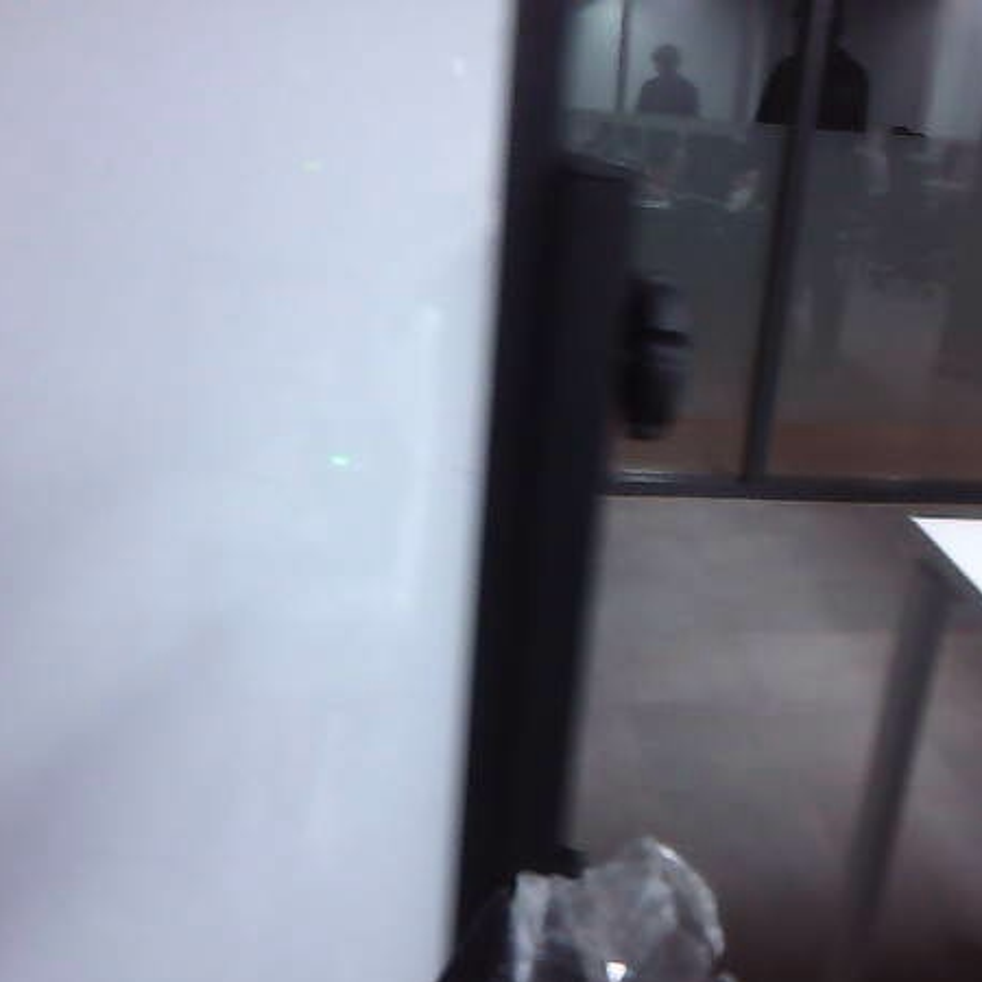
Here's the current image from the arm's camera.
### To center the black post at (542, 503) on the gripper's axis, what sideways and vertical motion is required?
left by 1.8 cm / down by 6.7 cm

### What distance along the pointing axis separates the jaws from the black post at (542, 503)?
19.0 cm

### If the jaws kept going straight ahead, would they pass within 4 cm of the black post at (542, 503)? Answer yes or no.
no

